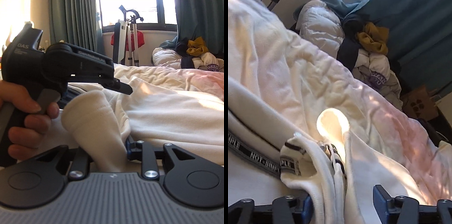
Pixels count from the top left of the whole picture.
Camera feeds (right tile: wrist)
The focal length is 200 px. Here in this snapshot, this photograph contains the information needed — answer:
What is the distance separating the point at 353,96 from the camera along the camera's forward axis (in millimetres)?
436

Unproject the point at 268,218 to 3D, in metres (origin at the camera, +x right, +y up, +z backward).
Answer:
(-0.037, -0.051, -0.082)

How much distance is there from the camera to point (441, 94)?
206.1cm

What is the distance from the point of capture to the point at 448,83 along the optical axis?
195.6 centimetres

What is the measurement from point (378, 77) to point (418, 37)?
784 millimetres

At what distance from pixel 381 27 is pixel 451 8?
0.78 meters

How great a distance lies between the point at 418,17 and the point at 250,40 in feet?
5.16

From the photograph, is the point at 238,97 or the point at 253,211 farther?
the point at 238,97

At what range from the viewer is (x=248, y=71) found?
0.765 feet

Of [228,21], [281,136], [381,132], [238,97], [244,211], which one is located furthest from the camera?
[381,132]

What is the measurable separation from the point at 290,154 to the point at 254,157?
0.110 feet

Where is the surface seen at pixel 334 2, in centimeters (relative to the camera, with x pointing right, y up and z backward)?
(-4.1, 73.1, -114.5)

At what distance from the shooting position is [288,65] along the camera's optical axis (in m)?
0.33

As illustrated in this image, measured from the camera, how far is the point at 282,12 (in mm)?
1167

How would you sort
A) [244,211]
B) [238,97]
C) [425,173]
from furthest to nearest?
1. [425,173]
2. [238,97]
3. [244,211]

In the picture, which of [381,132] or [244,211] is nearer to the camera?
[244,211]

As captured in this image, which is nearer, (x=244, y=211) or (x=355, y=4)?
(x=244, y=211)

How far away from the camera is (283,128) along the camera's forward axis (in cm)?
18.3

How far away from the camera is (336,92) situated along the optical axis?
0.40 meters

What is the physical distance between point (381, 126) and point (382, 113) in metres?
0.05

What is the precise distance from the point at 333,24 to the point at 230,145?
39.93 inches

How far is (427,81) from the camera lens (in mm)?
1908

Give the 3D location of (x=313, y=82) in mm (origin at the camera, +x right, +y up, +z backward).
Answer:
(-49, 56, -363)
